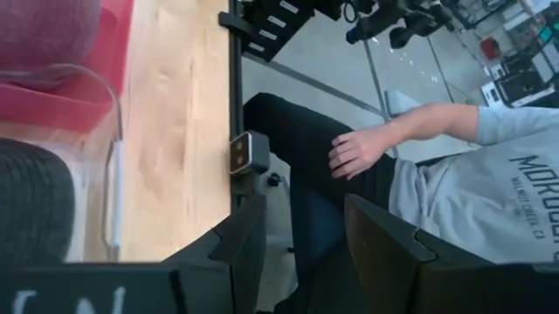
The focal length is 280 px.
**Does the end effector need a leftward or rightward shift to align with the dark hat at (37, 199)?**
Left.

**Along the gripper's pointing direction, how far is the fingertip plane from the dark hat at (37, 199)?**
~102 mm.

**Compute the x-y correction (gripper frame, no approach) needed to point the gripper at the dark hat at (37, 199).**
Left 205 mm, then down 51 mm.

